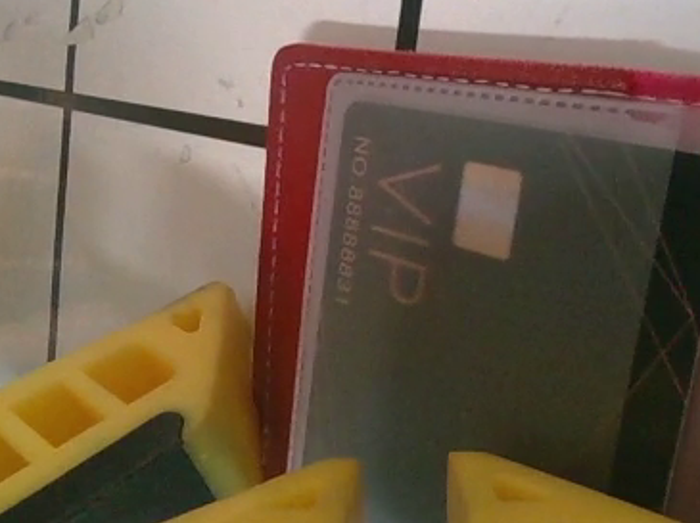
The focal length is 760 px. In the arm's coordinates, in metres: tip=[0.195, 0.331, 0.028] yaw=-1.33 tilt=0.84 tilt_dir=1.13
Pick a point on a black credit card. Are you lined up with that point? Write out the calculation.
Black credit card: pixel (541, 303)
Where the gripper would land if it went straight down: (445, 478)
Offset right in the picture: about 0.015 m
Offset up in the picture: about 0.024 m
Picture right, in the arm's axes = (cos(yaw), sin(yaw)) = (cos(-1.33), sin(-1.33)) = (0.238, -0.971)
Picture up, in the arm's axes = (-sin(yaw), cos(yaw)) = (0.971, 0.238)
Move = offset right * picture right + offset up * picture up = 0.015 * (0.238, -0.971) + 0.024 * (0.971, 0.238) = (0.027, -0.009) m
New position = tip + move = (0.195, 0.331) + (0.027, -0.009) = (0.222, 0.322) m
Distance to move = sqrt(0.027^2 + (-0.009)^2) = 0.028 m
Lined up (within 0.02 m)? 0.028 >= 0.02, so no
